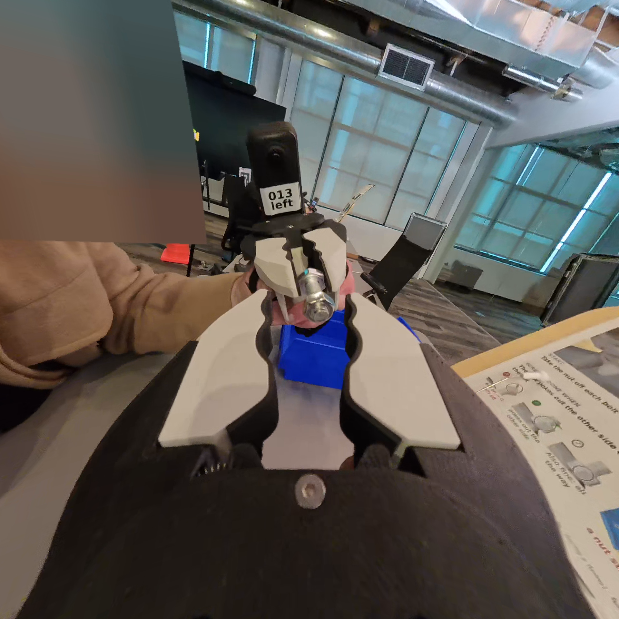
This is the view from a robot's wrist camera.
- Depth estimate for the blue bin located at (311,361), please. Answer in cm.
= 46.4
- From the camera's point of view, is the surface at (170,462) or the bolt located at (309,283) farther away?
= bolt located at (309,283)
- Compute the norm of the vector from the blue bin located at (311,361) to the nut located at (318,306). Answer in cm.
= 33.3
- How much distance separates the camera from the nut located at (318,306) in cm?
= 14.5
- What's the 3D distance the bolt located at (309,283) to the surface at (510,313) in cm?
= 600.9
